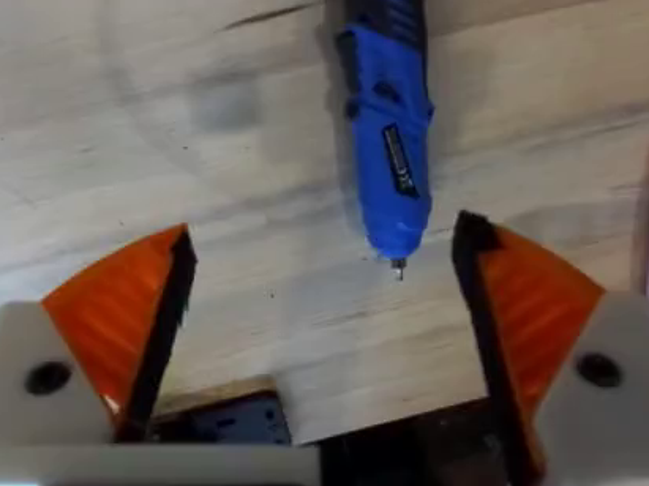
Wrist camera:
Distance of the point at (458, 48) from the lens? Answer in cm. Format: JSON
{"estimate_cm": 38.0}
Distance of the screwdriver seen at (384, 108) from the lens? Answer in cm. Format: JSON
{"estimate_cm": 34.4}
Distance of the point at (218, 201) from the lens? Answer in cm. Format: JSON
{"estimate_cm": 38.4}
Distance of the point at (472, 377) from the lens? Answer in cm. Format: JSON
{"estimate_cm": 47.5}
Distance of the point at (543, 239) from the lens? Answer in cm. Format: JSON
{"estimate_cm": 44.2}
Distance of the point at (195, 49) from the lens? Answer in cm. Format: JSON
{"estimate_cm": 34.9}
